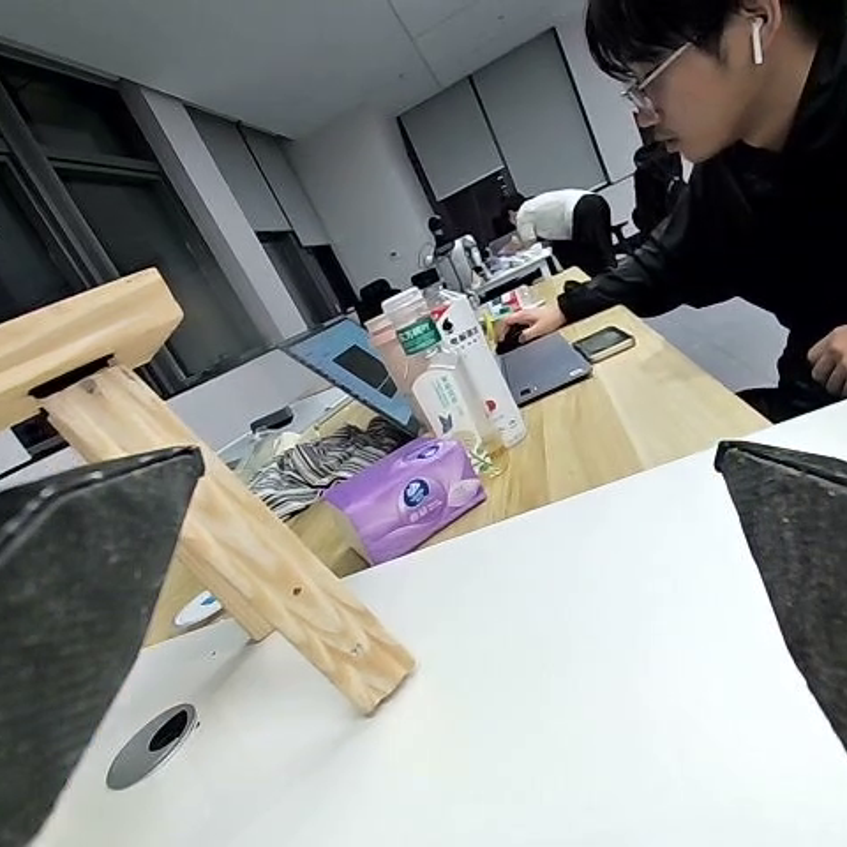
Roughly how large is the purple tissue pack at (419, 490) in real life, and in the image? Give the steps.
True size ~ 12.4 cm
Edges: (350, 531), (469, 462)
Apparent size = sqrt((469 - 350)**2 + (531 - 462)**2) = 138 px
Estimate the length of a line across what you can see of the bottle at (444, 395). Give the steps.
True size ~ 20.5 cm
Edges: (395, 295), (481, 471)
Apparent size = sqrt((481 - 395)**2 + (471 - 295)**2) = 196 px
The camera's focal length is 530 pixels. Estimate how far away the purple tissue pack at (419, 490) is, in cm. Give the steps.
Distance = focal length * true size / apparent size = 530 * 12.4 / 138 = 47.6 cm
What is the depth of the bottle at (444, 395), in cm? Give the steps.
Distance = focal length * true size / apparent size = 530 * 20.5 / 196 = 55.4 cm
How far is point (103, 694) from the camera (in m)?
0.069
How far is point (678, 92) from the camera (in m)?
0.603
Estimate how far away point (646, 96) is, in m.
0.623
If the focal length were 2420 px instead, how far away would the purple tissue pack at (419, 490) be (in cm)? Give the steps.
Distance = focal length * true size / apparent size = 2420 * 12.4 / 138 = 217.4 cm
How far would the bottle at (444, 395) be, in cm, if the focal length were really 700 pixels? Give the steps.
Distance = focal length * true size / apparent size = 700 * 20.5 / 196 = 73.2 cm
